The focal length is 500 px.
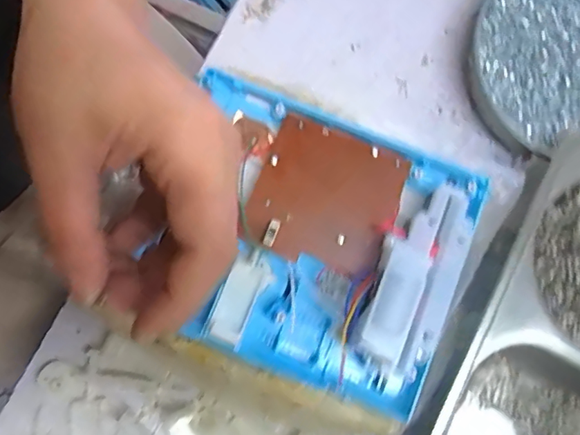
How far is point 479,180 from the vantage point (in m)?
0.265

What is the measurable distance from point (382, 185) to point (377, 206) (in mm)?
12

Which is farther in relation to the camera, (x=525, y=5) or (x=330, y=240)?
(x=525, y=5)

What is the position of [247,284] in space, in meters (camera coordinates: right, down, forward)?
(-0.021, 0.033, 0.246)

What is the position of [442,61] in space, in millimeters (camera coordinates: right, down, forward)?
(98, -100, 328)

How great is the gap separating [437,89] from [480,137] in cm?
4.1

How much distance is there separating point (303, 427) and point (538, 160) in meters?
0.204

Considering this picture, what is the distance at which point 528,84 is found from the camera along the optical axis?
319 mm

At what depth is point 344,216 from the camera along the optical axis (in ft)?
0.855

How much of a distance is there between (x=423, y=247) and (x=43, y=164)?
16.3cm

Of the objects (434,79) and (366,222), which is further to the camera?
(434,79)

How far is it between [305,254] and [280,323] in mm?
37

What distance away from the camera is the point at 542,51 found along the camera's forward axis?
32.3 cm

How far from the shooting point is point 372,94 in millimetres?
335

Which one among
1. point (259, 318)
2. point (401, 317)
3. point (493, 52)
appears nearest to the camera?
point (401, 317)

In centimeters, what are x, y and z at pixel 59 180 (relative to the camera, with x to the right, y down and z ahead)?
(-8.0, -1.3, 17.1)

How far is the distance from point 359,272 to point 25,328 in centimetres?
23.9

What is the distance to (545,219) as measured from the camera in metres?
0.270

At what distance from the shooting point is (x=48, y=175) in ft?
0.556

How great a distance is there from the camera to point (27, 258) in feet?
1.112

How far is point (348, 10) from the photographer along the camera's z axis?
0.335m

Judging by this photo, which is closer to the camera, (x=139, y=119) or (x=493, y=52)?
(x=139, y=119)

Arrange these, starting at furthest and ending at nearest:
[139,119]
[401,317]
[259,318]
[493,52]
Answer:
[493,52]
[259,318]
[401,317]
[139,119]
